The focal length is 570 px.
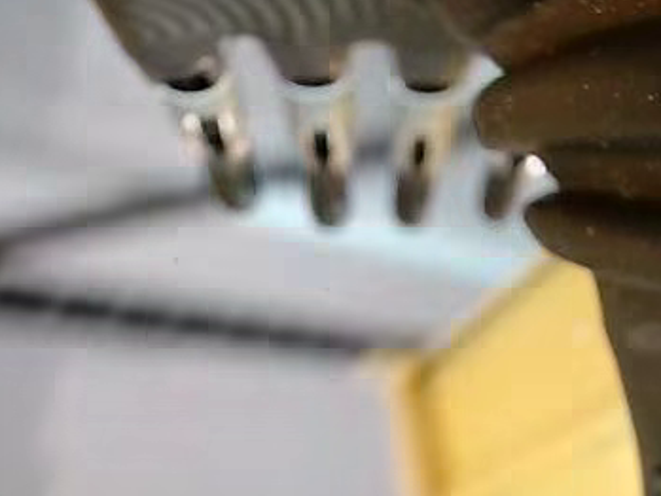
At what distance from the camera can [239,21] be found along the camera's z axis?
0.339 ft

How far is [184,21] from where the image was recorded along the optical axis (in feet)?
0.341

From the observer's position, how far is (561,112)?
71mm

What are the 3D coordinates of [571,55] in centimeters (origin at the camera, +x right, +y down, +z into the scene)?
(2.8, -2.2, 7.0)

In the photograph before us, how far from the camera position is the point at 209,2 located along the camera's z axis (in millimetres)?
100

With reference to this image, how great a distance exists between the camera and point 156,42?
0.361ft

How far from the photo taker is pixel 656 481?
9.1 cm

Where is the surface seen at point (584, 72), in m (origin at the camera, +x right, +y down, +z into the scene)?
(0.028, -0.019, 0.066)

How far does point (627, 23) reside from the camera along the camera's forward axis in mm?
64

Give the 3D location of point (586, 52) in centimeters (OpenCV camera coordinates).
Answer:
(2.9, -2.1, 6.7)

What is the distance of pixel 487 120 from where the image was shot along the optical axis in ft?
0.283

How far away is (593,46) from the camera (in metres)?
0.067

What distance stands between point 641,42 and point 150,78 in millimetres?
92
